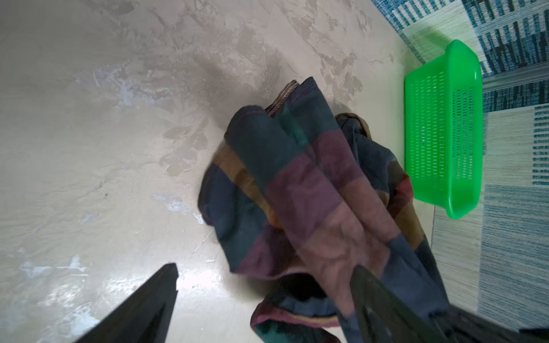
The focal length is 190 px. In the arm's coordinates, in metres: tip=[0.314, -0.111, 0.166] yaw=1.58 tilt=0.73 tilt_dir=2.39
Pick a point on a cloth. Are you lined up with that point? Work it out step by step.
Cloth: pixel (306, 197)
Spot straight below the gripper: (191, 216)
Error right in the image ≈ 0.060 m
Error up in the image ≈ 0.029 m
Image right, in the arm's axes = (cos(yaw), sin(yaw)) = (cos(1.58), sin(1.58)) = (-0.009, 1.000)
Image up, in the arm's axes = (-sin(yaw), cos(yaw)) = (-1.000, -0.009)
Move = error right * image right + error up * image up = 0.060 * (-0.009, 1.000) + 0.029 * (-1.000, -0.009) = (-0.030, 0.060) m
Goal = tip + move = (0.314, -0.111) + (-0.030, 0.060) = (0.284, -0.051) m
Length of the move = sqrt((-0.030)^2 + 0.060^2) = 0.067 m
Lined up (within 0.02 m)? 0.067 >= 0.02, so no
